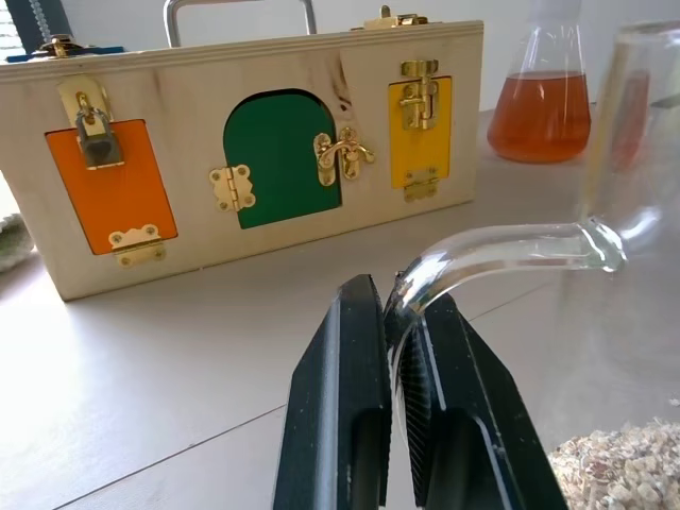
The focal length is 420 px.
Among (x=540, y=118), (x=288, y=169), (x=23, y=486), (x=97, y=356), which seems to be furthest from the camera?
(x=540, y=118)

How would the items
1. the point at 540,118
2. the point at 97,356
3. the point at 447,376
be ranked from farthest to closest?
the point at 540,118, the point at 97,356, the point at 447,376

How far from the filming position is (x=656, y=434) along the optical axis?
0.422 feet

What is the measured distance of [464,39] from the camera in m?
0.265

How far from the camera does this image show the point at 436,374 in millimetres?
64

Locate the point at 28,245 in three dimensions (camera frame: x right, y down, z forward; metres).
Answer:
(-0.219, -0.009, 0.292)

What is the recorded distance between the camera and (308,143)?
10.00 inches

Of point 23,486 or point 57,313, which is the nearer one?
point 23,486

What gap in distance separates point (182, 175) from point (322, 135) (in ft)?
0.280

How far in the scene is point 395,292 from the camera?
8.1 centimetres

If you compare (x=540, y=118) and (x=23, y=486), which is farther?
(x=540, y=118)

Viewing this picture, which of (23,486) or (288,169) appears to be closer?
(23,486)

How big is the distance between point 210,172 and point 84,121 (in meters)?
0.065

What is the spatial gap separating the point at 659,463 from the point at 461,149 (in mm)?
226

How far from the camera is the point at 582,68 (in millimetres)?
360

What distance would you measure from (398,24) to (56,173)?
215mm

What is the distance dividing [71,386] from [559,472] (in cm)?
19.2

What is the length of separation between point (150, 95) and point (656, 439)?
254 mm

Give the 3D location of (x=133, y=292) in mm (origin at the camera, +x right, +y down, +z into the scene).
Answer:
(-120, 20, 245)

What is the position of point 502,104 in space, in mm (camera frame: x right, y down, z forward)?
(155, -146, 395)

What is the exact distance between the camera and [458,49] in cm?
26.6

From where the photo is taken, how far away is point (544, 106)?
369 millimetres

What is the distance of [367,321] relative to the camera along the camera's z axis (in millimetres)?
72
